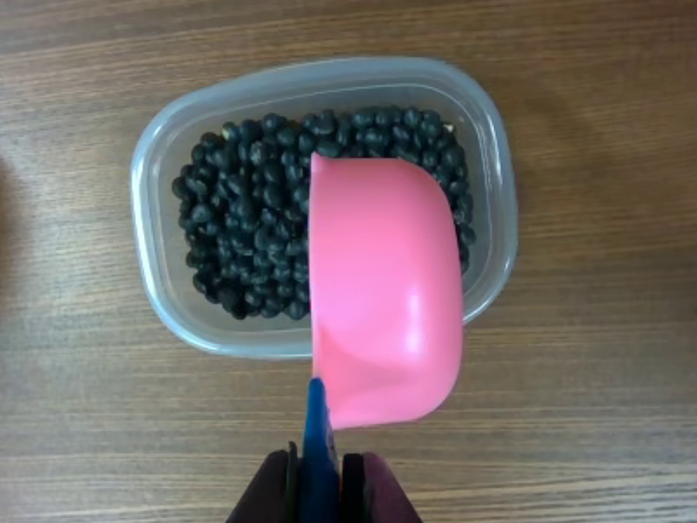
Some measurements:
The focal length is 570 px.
Question: Check which of the surface at (x=645, y=513) and the surface at (x=492, y=146) is farther from the camera.
A: the surface at (x=492, y=146)
B: the surface at (x=645, y=513)
Answer: B: the surface at (x=645, y=513)

Question: Compare the depth of the surface at (x=185, y=485) and the surface at (x=473, y=134). Which is farther?
A: the surface at (x=473, y=134)
B: the surface at (x=185, y=485)
Answer: B: the surface at (x=185, y=485)

Question: what is distance of the surface at (x=391, y=336) to the camera
A: 0.12 m
B: 0.07 m
Answer: A: 0.12 m

Question: Distance of the surface at (x=209, y=153) from the lens?
A: 0.68 m
B: 0.42 m
C: 0.16 m
D: 0.26 m
Answer: D: 0.26 m

Question: How far away does the surface at (x=310, y=124) sit from the point where this was shot?
A: 0.50 m
B: 0.26 m
Answer: B: 0.26 m

Question: Estimate how far the surface at (x=310, y=124) lies from the surface at (x=492, y=146) in the physical scene.
A: 0.08 m
B: 0.15 m
Answer: A: 0.08 m

